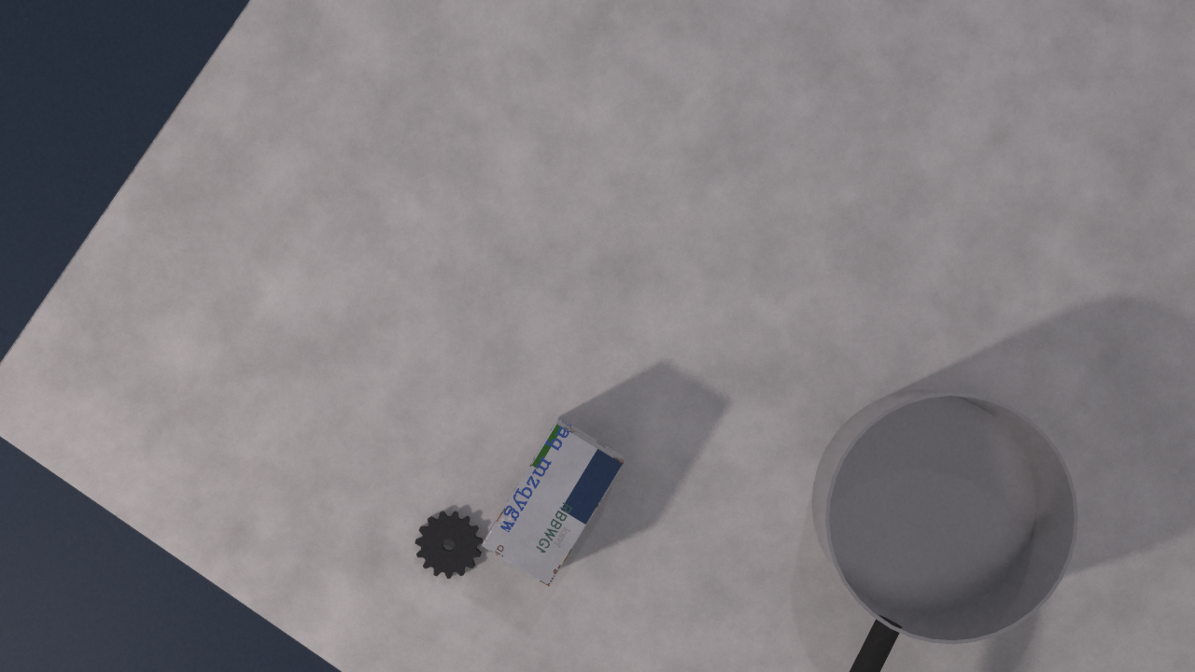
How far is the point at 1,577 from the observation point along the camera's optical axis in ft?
7.084

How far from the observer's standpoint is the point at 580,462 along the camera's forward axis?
1.443 meters

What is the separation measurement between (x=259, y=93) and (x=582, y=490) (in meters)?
0.438

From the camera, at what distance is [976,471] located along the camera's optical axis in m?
1.518

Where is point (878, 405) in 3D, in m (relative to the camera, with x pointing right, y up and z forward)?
(0.233, -0.058, 1.475)

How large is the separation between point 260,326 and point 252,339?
13 millimetres

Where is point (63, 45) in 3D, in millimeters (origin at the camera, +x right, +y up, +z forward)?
(-646, 351, 2150)

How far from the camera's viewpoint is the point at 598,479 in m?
1.443

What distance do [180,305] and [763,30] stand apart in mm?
550

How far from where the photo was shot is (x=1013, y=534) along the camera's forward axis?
1519 mm

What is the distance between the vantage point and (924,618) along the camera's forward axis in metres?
1.494

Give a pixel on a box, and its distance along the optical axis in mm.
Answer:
[554, 501], 1443 mm

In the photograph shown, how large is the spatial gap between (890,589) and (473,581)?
0.356 meters

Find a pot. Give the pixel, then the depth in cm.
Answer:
(943, 517), 151.9 cm

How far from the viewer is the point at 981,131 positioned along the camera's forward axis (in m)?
1.518

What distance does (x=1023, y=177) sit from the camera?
4.982 feet
